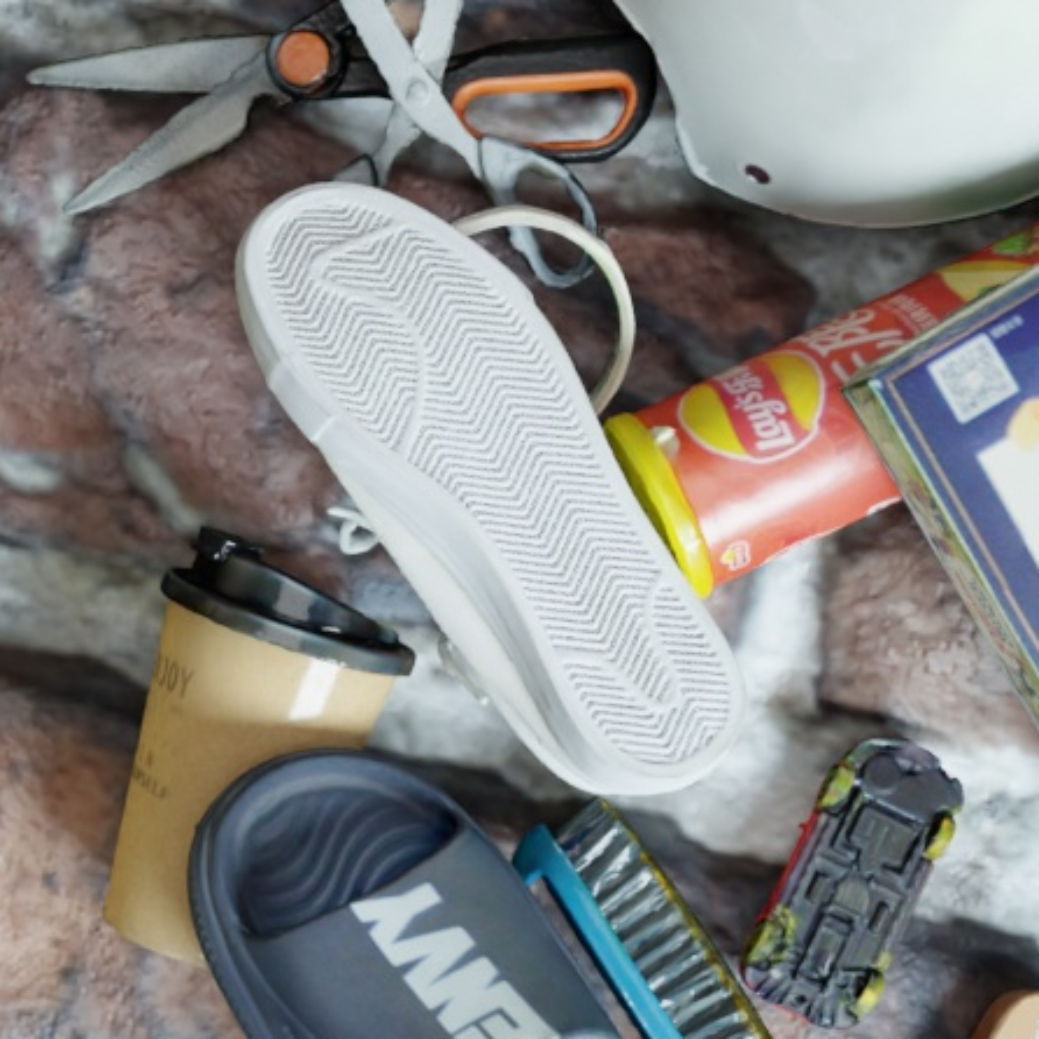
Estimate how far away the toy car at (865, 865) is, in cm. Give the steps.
Edge pixels: (915, 743), (791, 1012)
True span across the line of sight ≈ 10.6 cm
Apparent span = √((915 − 791)² + (1012 − 743)²) = 296 px
Focal length ≈ 2140 px
Depth = focal length × true span / apparent span = 2140 × 10.6 / 296 = 76.6 cm
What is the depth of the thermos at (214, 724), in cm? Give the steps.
Edge pixels: (323, 590), (108, 924)
True span across the line of sight ≈ 14.0 cm
Apparent span = √((323 − 108)² + (924 − 590)²) = 397 px
Depth = focal length × true span / apparent span = 2140 × 14.0 / 397 = 75.5 cm
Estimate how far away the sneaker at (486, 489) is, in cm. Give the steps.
Edge pixels: (286, 192), (698, 781)
True span across the line of sight ≈ 25.0 cm
Apparent span = √((698 − 286)² + (781 − 192)²) = 719 px
Depth = focal length × true span / apparent span = 2140 × 25.0 / 719 = 74.4 cm
